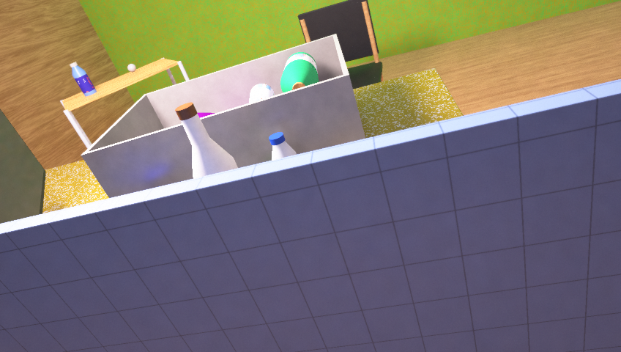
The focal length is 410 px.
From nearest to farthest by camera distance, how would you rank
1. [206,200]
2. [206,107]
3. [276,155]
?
1. [206,200]
2. [276,155]
3. [206,107]

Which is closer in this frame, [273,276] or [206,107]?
[273,276]

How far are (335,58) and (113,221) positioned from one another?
3.045 ft

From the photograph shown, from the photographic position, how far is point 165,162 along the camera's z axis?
35.13 inches

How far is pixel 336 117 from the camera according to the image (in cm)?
84.3

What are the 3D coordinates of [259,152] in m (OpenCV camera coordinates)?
(-0.110, -0.050, 0.883)

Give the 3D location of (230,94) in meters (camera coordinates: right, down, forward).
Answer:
(-0.240, -0.245, 1.218)

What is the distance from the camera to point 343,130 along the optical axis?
2.813 feet

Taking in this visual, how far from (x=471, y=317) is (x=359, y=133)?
530 mm

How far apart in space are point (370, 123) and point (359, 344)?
76.5 centimetres

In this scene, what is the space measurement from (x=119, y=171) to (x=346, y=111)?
51.9 cm

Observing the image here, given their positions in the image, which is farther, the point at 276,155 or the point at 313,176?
the point at 276,155

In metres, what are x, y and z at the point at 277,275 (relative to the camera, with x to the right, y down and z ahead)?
(-0.030, 0.091, 0.374)

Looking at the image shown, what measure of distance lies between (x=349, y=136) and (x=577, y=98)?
60.0 cm

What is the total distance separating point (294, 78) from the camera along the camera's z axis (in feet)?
2.91

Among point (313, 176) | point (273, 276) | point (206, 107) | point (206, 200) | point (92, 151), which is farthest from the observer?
point (206, 107)

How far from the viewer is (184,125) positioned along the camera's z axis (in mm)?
651

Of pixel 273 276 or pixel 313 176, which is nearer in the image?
pixel 313 176

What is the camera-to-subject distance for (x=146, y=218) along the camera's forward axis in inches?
13.80

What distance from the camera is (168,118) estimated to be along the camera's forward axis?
1.25 meters

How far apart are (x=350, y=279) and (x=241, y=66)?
93.6cm

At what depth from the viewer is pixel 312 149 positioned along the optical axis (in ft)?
2.88

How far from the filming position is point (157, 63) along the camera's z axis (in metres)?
2.04
